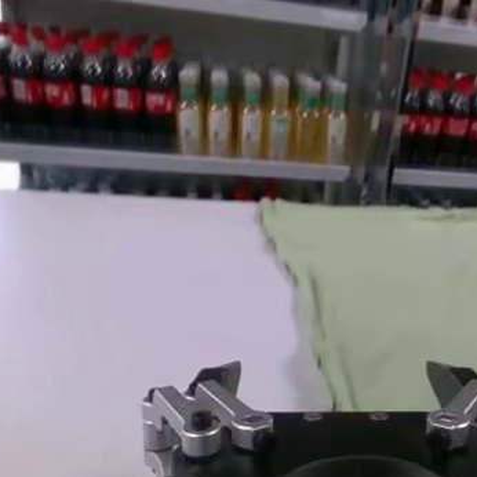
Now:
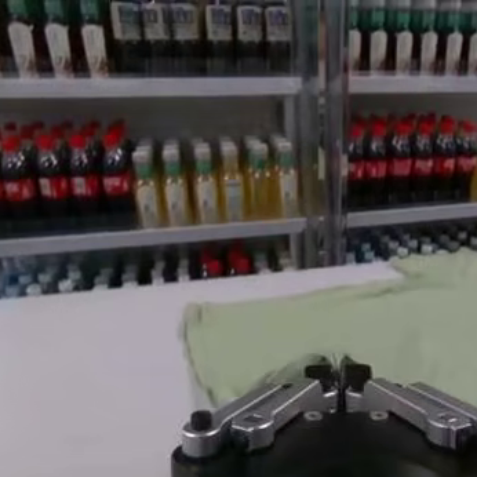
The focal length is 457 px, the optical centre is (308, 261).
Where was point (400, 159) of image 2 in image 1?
[457, 118]
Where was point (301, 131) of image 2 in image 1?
[354, 75]
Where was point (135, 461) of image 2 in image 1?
[181, 363]
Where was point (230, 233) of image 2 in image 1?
[270, 172]
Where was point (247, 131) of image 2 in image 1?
[298, 67]
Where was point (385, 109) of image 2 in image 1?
[445, 64]
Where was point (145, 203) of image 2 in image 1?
[186, 127]
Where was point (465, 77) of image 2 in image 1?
out of view
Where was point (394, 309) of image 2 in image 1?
[456, 258]
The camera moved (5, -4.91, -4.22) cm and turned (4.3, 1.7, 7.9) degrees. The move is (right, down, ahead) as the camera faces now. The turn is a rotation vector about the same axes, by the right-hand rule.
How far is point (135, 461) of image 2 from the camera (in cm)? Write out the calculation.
Match in image 1: (181, 363)
Lens distortion: small
Without the rotation = (181, 363) rotated by (-4.3, -1.7, -7.9) degrees = (182, 419)
Disparity in x = 182 - 135 = 47 px
Pixels from centre = 182 - 308 = -126 px
Depth = (focal length * move right - pixels from centre * move ahead) / disparity = (457 * 5 - (-126) * (-4.22)) / 47 = (2285 - 531.72) / 47 = 1753.28 / 47 = 37.3 cm
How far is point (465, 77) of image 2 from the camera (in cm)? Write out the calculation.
Match in image 1: out of view, so can't triangulate
Depth by eye ≈ 127.5 cm
